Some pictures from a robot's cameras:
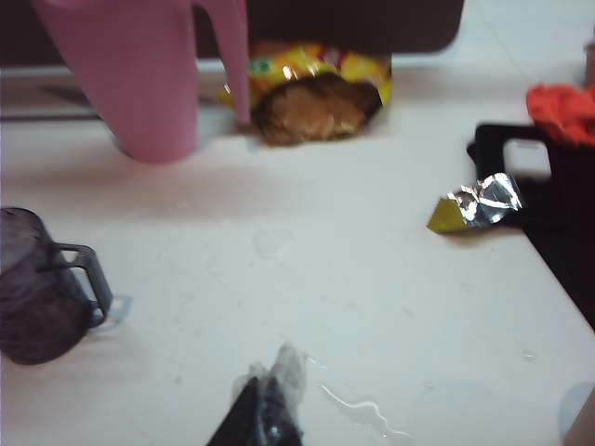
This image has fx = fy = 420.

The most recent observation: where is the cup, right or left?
left
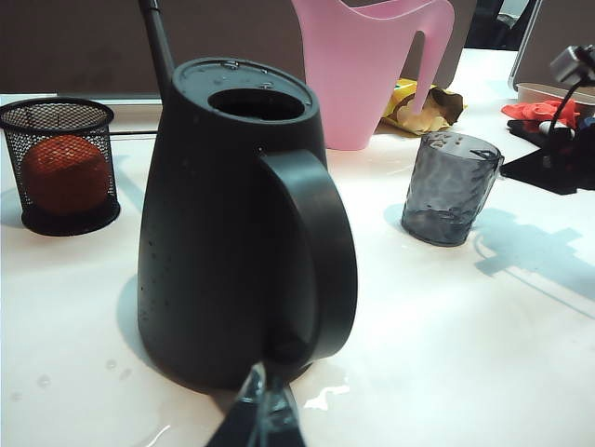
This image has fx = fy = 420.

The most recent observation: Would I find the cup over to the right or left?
right
